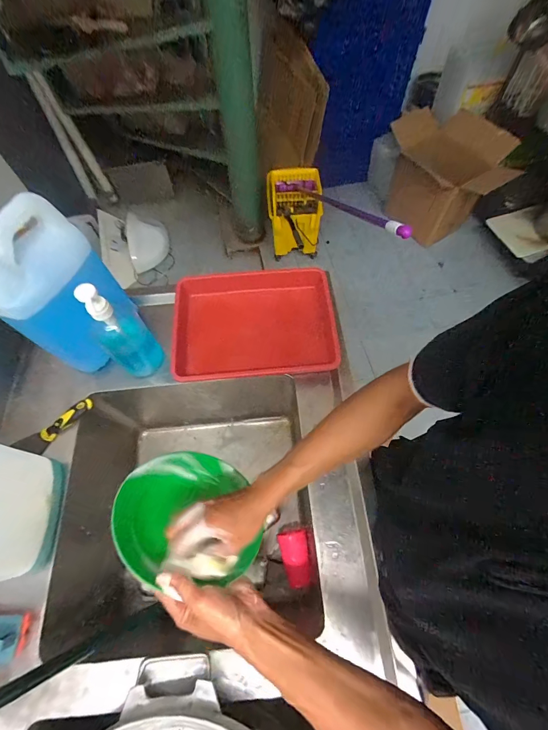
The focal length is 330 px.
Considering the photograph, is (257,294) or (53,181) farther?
(53,181)

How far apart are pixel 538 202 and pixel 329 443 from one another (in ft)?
6.200

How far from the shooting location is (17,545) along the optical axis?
19.64 inches

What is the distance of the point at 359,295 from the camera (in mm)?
1584

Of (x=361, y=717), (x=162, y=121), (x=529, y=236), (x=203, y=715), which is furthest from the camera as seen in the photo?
(x=529, y=236)

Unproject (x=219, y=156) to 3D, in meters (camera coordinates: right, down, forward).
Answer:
(-0.271, -1.038, 1.623)

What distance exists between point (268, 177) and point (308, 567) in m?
1.627

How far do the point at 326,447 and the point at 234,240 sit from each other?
179.1cm

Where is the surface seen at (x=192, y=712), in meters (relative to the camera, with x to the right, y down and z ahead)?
(-0.109, 0.468, 0.438)

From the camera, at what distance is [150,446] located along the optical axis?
0.935 m

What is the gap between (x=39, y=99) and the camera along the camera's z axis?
5.598ft

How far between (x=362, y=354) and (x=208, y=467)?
4.261 ft

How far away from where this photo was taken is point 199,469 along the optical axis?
552 millimetres

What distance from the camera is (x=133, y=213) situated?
6.618 feet

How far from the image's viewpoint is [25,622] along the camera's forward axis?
0.510 m

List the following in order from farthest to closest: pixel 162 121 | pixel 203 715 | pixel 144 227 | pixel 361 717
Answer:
1. pixel 144 227
2. pixel 162 121
3. pixel 203 715
4. pixel 361 717

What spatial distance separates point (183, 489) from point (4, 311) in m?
0.396

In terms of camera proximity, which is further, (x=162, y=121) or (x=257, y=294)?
(x=162, y=121)

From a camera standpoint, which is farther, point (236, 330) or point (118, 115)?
point (118, 115)

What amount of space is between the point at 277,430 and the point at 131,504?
532 mm

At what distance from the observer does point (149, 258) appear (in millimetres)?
1995

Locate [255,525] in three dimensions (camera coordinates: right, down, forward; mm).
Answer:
(-24, 208, 421)

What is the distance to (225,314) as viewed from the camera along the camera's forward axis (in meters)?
0.812
